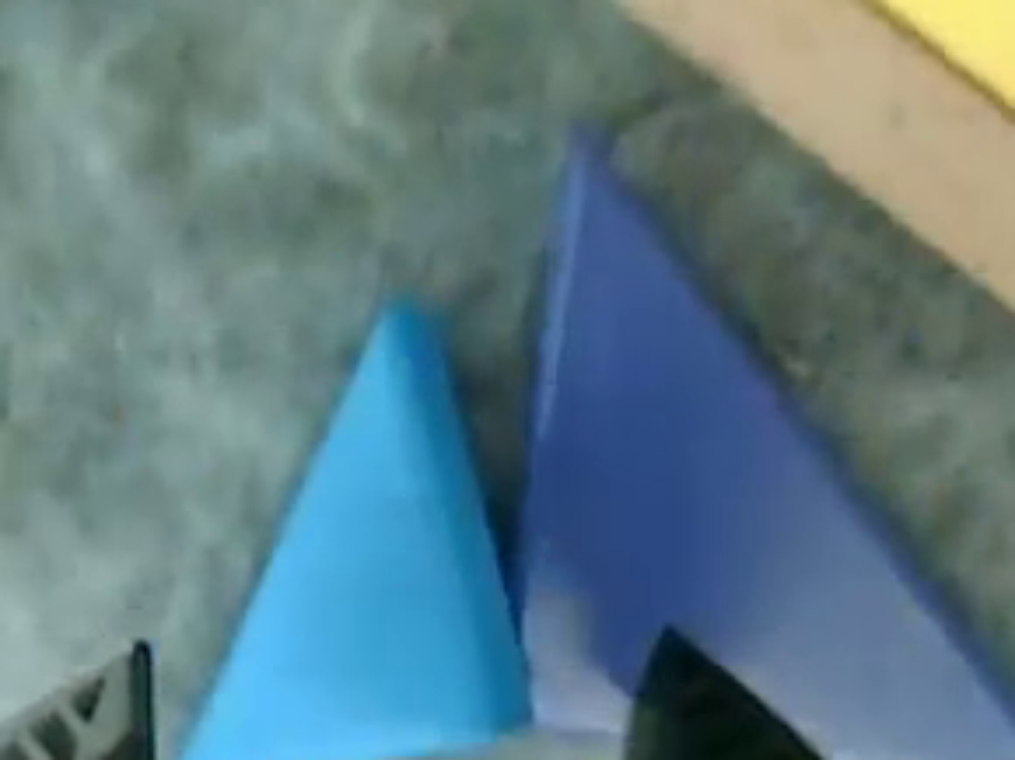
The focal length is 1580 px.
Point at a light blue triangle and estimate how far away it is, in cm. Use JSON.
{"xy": [372, 607], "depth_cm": 13.0}
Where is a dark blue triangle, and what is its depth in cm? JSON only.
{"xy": [712, 530], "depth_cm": 12.8}
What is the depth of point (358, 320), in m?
0.130
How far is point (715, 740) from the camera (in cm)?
11.3
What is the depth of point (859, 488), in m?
0.128
